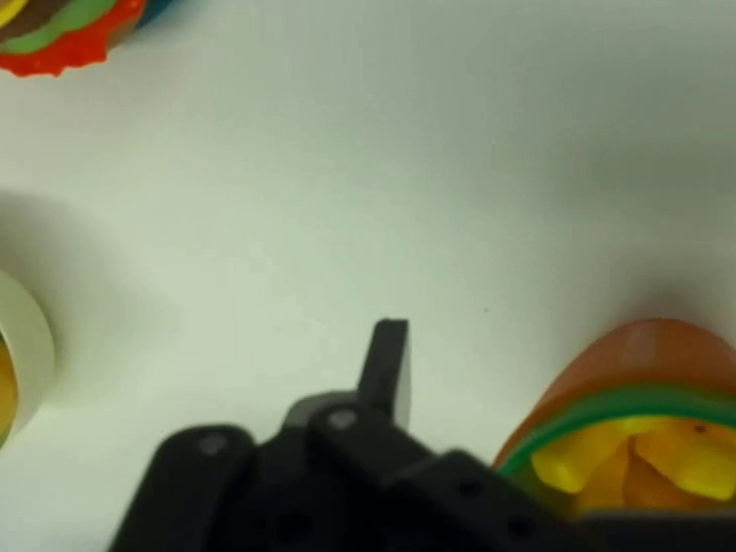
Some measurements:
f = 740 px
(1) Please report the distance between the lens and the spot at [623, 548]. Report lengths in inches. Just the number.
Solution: 3.4
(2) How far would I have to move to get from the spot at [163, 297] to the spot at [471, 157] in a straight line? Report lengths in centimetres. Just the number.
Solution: 12.3
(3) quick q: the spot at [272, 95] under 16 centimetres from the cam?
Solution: No
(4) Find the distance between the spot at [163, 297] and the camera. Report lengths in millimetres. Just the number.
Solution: 272
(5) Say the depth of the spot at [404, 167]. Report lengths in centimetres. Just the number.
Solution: 22.7
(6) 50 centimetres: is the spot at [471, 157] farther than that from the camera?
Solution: No
